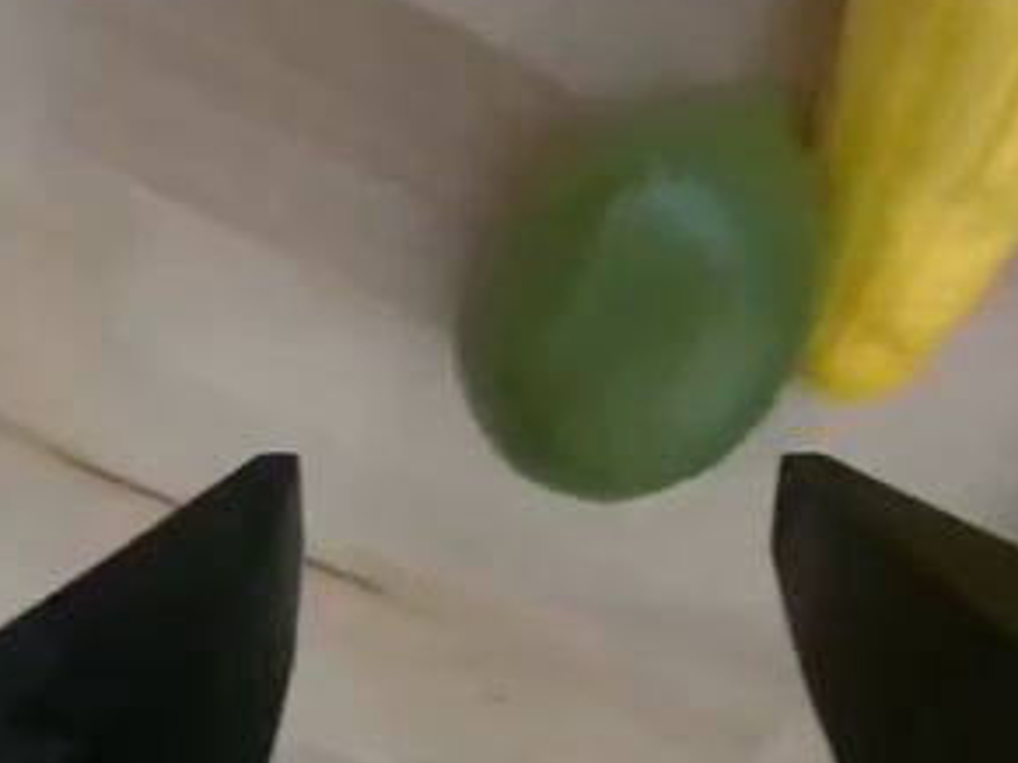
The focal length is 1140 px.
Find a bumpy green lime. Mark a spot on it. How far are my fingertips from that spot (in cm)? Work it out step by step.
Where the fingertips would meet: at (570, 516), depth ~ 10.9 cm
Bumpy green lime: at (641, 299), depth ~ 14.8 cm
Ahead = object depth - fingertip depth = 14.8 - 10.9 = 3.9 cm
Right of the fingertips ~ 1.3 cm
Down from the fingertips ~ -2.2 cm
Distance = sqrt(ahead**2 + right**2 + down**2) = sqrt(3.9**2 + 1.3**2 + (-2.2)**2) = 4.7 cm
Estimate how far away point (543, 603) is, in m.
0.214
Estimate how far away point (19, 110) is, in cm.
17.6
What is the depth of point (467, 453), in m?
0.201
